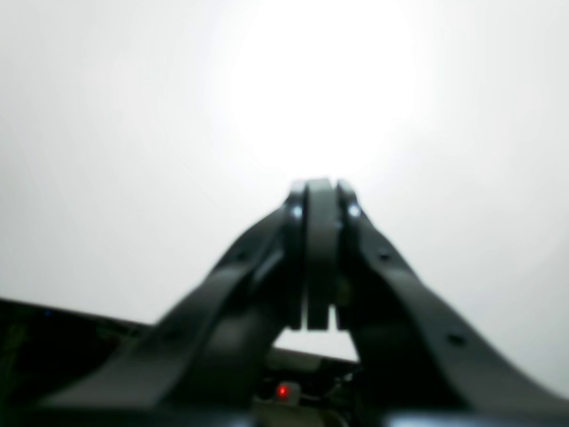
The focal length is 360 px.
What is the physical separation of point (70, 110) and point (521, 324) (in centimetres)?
30.0

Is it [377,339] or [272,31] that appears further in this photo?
[272,31]

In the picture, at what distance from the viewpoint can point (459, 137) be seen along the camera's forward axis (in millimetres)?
229

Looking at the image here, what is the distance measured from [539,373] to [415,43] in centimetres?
22.6

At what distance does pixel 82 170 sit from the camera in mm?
220

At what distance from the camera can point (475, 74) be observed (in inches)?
9.57

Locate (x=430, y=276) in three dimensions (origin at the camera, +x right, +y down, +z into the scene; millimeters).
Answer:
(86, 37, 203)

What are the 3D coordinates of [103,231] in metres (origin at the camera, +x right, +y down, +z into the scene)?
(-0.101, 0.011, 0.210)

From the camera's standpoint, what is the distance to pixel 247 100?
0.769 feet

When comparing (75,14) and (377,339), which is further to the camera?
(75,14)

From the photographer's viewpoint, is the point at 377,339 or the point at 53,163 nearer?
the point at 377,339

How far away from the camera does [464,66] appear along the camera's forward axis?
0.245 metres

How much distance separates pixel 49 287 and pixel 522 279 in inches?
10.63

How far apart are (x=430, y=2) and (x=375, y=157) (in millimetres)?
136

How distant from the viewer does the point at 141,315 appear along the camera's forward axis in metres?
0.198

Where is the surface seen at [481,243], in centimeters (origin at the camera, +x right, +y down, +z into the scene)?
(12.1, 1.9, 20.9)

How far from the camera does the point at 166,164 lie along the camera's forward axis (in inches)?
8.73

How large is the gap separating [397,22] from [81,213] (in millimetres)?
243

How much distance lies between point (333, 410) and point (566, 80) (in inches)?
32.88

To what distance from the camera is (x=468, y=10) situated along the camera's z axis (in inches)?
10.20

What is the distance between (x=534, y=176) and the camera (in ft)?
0.728
